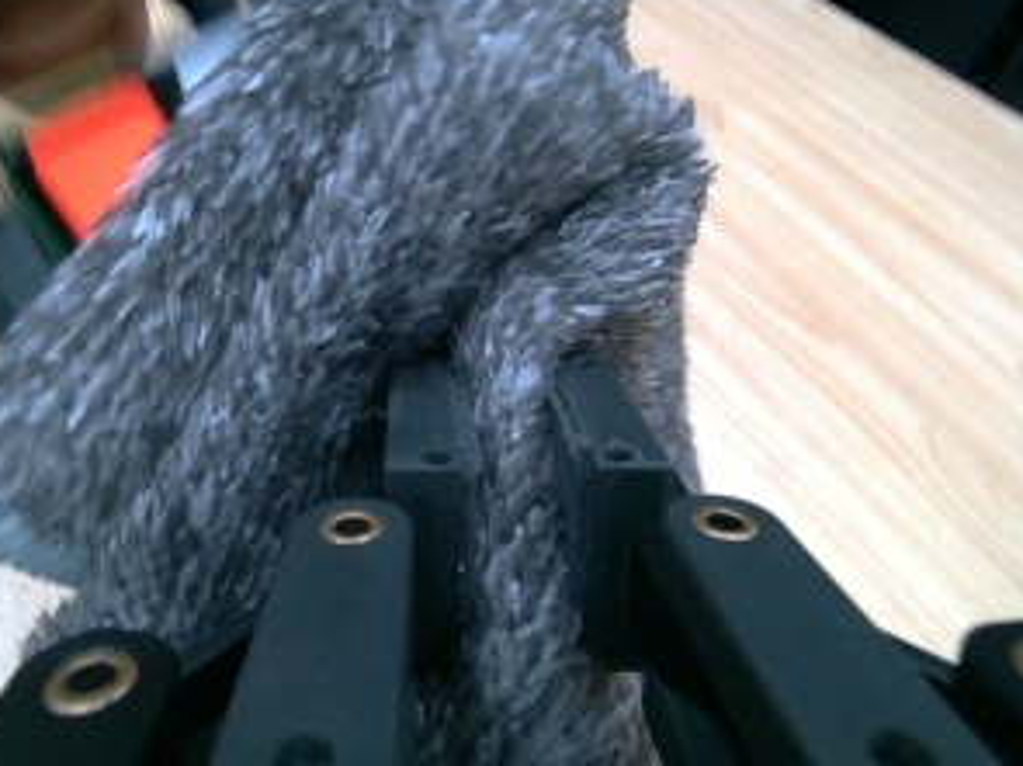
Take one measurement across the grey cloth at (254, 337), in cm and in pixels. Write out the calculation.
Actual size ≈ 8.4 cm
Endpoints: (12, 326), (680, 357)
Size in the image = √((680 − 12)² + (357 − 326)²) = 669 px
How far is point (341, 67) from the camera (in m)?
0.09
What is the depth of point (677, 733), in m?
0.07
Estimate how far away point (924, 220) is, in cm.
34.5
